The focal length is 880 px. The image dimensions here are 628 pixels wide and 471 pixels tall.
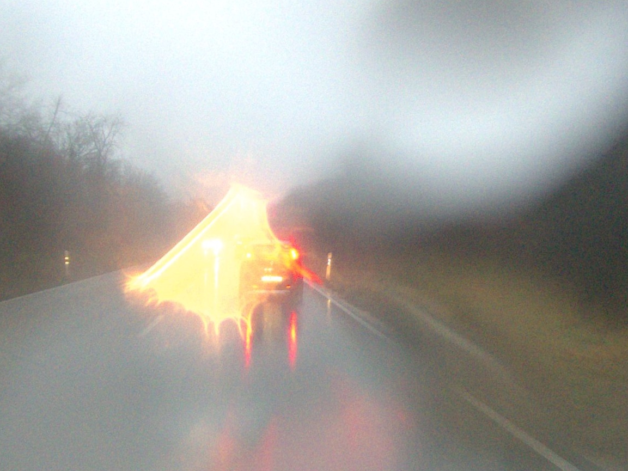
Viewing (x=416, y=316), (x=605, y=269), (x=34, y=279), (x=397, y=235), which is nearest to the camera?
(x=416, y=316)

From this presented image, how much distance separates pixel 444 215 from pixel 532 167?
5213 mm

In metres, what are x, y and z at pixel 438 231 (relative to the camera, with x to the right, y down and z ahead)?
(4.25, -0.14, 30.44)

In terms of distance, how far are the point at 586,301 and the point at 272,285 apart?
741 cm

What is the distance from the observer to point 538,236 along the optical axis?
24000mm

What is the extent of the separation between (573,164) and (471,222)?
8.84 meters

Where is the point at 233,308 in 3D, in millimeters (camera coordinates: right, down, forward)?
(-1983, 1724, 21653)

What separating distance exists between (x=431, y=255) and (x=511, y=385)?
22520 millimetres

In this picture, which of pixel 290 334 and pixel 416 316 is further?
pixel 290 334

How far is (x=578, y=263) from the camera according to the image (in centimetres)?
1941

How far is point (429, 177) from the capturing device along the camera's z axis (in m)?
35.0

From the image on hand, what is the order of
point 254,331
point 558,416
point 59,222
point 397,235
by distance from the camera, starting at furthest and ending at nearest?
point 59,222
point 397,235
point 254,331
point 558,416

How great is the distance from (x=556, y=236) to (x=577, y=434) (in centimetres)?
1665

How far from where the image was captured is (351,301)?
22.4 m

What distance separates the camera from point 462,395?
29.8 feet

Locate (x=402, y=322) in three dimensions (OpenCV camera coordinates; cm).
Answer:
(158, 149, 1595)

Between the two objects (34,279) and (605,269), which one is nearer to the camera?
(605,269)

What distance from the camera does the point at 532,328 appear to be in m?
17.4

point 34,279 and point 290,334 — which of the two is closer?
point 290,334

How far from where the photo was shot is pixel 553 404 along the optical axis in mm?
8257

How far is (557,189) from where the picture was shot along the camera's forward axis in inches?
992

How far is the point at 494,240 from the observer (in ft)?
91.4

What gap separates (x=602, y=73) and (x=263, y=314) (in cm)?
941
